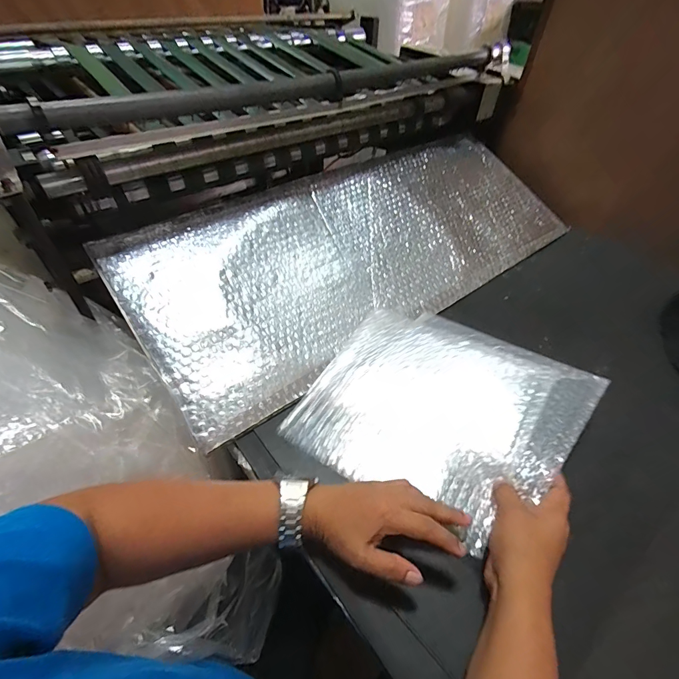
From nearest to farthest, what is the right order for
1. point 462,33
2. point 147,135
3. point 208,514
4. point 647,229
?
1. point 208,514
2. point 147,135
3. point 647,229
4. point 462,33

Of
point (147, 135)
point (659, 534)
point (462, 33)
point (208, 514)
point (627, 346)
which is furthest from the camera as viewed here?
point (462, 33)

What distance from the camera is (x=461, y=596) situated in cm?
34.2

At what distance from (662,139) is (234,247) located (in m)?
0.756

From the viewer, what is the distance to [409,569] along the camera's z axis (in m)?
0.319

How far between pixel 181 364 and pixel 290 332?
14.5 centimetres

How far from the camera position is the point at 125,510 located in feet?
0.987

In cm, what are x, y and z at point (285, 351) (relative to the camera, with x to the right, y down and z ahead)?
(-7.2, 1.6, 50.2)

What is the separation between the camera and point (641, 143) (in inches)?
26.67

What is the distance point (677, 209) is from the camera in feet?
2.121

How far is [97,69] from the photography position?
72.6 centimetres

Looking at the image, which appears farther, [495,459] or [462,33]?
[462,33]

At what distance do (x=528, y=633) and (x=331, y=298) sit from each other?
1.409 feet

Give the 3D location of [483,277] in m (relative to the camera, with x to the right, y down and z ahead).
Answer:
(0.254, -0.109, 0.664)

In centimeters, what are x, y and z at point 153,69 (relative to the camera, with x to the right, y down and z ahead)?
(-38.6, -55.9, 78.0)

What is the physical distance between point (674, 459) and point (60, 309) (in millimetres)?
800

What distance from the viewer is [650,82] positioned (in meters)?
0.648

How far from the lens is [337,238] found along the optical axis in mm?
625

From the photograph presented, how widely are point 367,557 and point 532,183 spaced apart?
2.677ft

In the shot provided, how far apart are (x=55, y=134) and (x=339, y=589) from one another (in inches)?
22.79

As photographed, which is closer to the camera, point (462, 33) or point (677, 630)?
point (677, 630)

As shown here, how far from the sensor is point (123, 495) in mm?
311

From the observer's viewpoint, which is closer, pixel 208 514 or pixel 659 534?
pixel 208 514
